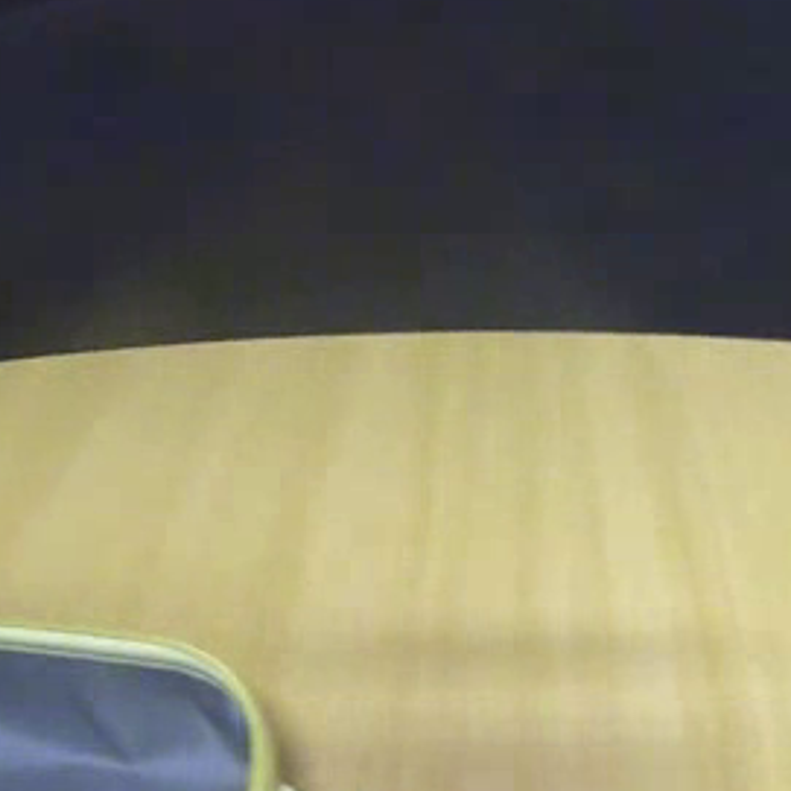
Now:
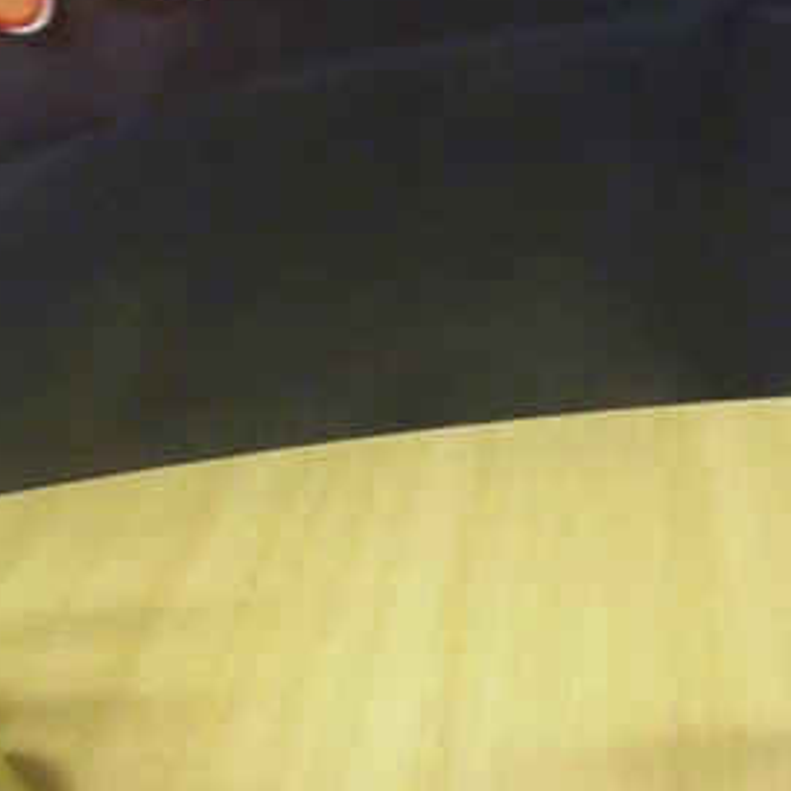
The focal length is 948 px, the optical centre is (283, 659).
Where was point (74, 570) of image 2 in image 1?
[168, 450]
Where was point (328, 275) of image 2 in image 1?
[556, 161]
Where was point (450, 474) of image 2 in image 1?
[611, 381]
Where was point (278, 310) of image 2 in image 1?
[484, 187]
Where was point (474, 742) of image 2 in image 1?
[739, 668]
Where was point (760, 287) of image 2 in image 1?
out of view
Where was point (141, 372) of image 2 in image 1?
[290, 230]
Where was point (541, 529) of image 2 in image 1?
[730, 451]
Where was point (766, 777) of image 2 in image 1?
out of view
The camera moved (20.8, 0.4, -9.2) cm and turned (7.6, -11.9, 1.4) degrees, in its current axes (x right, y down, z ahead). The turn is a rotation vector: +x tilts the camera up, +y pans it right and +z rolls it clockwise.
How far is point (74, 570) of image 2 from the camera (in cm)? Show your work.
In image 1: (168, 450)
Lens distortion: too large to triangulate
Estimated depth ≈ 70.8 cm
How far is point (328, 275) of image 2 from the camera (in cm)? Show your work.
In image 1: (556, 161)
Lens distortion: too large to triangulate
Estimated depth ≈ 53.1 cm
